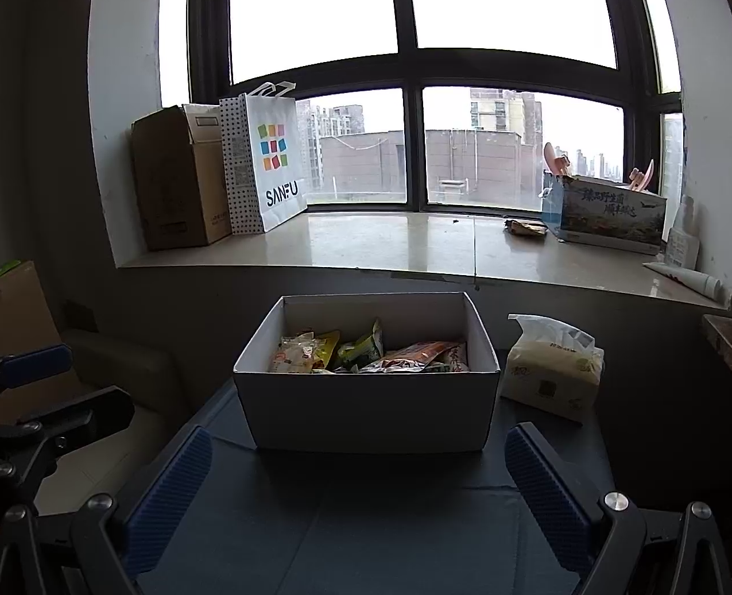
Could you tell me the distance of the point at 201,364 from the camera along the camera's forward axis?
2.794 ft

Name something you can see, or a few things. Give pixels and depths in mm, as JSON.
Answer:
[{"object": "SANFU paper bag", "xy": [270, 158], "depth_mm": 955}, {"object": "printed carton", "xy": [608, 210], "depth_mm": 696}, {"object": "tissue pack", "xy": [554, 368], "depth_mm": 410}, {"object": "cardboard box", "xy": [178, 181], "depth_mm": 812}, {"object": "windowsill", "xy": [390, 244], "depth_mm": 748}]

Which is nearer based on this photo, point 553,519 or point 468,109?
point 553,519

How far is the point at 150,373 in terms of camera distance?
0.808 m

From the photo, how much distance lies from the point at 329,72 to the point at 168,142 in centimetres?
56.3

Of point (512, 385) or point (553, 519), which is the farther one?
point (512, 385)

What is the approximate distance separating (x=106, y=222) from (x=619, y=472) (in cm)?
147.0

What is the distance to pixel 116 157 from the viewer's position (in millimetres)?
758

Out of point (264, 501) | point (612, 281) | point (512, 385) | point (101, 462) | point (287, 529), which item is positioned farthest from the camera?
point (101, 462)

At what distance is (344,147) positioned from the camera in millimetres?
1118

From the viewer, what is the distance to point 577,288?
0.514 metres

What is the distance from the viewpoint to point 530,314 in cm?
55.4

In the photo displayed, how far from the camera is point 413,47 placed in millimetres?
883

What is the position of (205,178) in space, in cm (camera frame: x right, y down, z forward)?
(-42.1, -32.3, 83.1)

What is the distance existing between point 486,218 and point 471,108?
0.356m

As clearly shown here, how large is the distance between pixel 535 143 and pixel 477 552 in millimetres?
1074

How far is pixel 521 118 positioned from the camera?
0.914 metres

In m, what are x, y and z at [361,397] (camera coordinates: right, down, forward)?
(-0.005, 0.105, 0.363)
